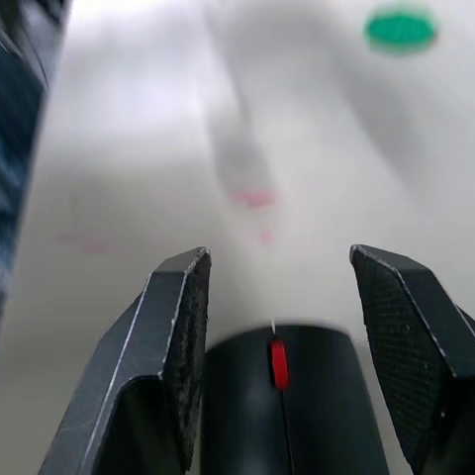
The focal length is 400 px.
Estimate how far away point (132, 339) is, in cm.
6.3
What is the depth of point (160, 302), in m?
0.068
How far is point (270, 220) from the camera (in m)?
0.202
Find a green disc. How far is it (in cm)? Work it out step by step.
Position in the image: (396, 30)
Edges: (365, 30), (435, 30)
Apparent span = 435 - 365 = 70 px
Physical span: about 4.8 cm
Depth = focal length * physical span / apparent span = 400 * 4.8 / 70 = 27.4 cm
